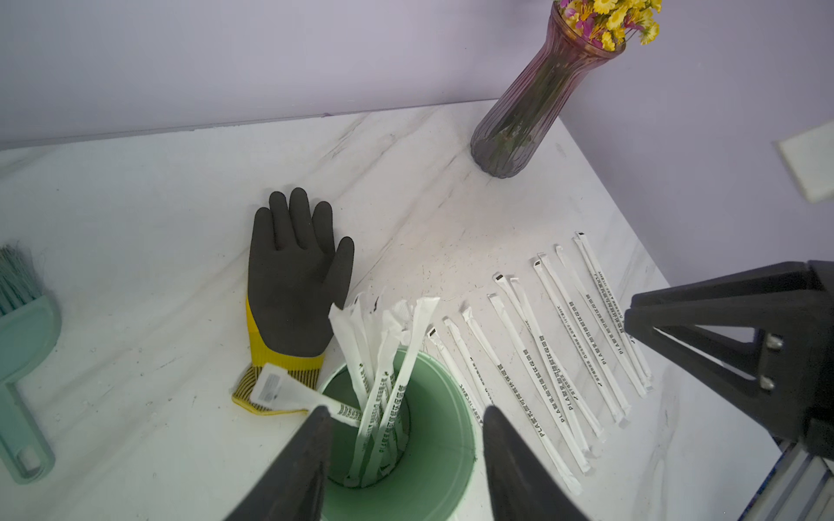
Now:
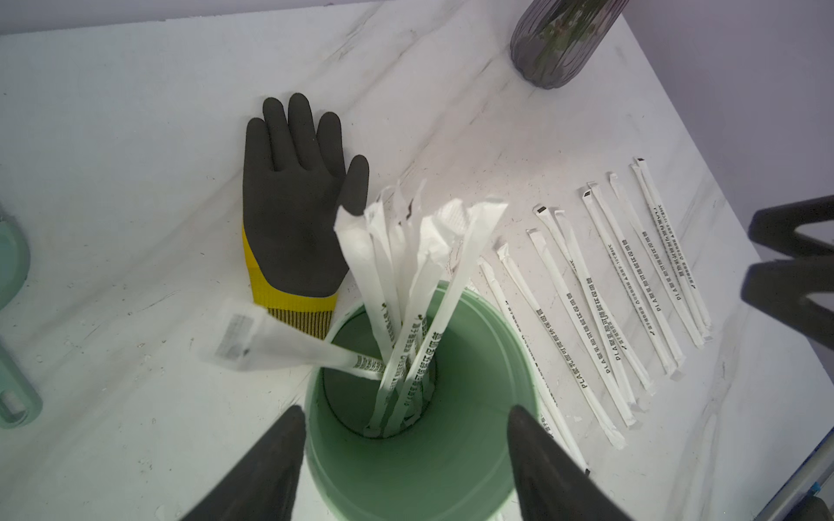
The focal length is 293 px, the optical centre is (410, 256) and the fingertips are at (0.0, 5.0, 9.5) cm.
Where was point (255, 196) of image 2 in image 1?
[259, 271]
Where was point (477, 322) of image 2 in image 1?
[435, 378]
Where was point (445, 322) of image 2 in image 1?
[407, 377]
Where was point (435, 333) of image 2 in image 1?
[400, 386]
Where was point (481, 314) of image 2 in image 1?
[434, 371]
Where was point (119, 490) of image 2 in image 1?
out of view
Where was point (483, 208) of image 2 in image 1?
[424, 300]
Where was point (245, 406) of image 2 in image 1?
[237, 460]
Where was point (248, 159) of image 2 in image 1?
[254, 241]
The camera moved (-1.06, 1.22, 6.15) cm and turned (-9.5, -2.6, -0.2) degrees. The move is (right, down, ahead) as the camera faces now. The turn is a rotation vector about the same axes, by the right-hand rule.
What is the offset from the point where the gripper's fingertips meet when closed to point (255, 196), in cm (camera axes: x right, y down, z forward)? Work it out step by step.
Same point in image 1: (259, 271)
Lens distortion: small, but non-square pixels can throw off triangulation
Estimated depth ~ 26.4 cm
Right of the camera ~ -13.9 cm
Down from the camera ~ -5.1 cm
Offset = (right, down, depth) - fingertips = (-13.9, -5.1, 26.4) - (0.0, 5.0, 9.5) = (-13.9, -10.1, 16.9) cm
Is that point where the fingertips would close? no
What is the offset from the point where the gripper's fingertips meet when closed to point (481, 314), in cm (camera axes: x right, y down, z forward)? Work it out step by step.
Same point in image 1: (434, 371)
Lens distortion: small
Corrected for the turn = (434, 371) rotated by (9.5, 2.6, 0.2) degrees = (446, 318)
Disparity in x = 446 - 481 = -35 px
Pixels from centre = 446 - 410 = 36 px
Depth = (focal length * move right - pixels from centre * move ahead) / disparity = (293 * (-1.06) - 36 * 6.15) / (-35) = (-310.58 - 221.4) / (-35) = -531.98 / (-35) = 15.2 cm
Right of the camera ~ 3.7 cm
Down from the camera ~ 2.8 cm
Offset = (right, down, depth) - fingertips = (3.7, 2.8, 15.2) - (0.0, 5.0, 9.5) = (3.7, -2.2, 5.7) cm
Is that point where the fingertips would close? no
